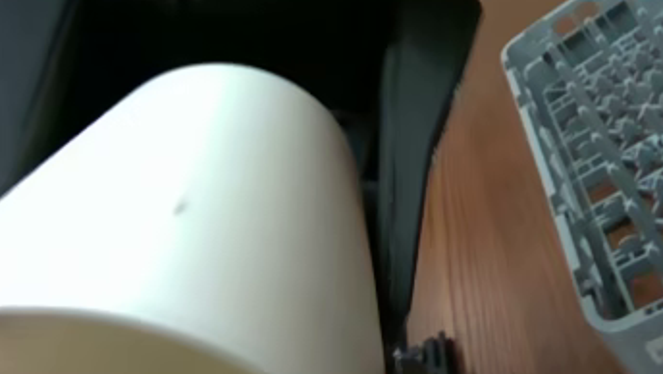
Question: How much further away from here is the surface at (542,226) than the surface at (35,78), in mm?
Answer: 571 mm.

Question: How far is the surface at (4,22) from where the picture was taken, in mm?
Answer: 120 mm.

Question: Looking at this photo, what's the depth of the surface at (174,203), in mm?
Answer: 73 mm.

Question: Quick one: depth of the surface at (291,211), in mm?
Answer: 82 mm.

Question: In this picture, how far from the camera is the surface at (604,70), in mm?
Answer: 740 mm.

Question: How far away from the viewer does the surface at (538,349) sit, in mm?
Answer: 584 mm.

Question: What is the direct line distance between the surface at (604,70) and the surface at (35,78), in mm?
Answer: 745 mm.

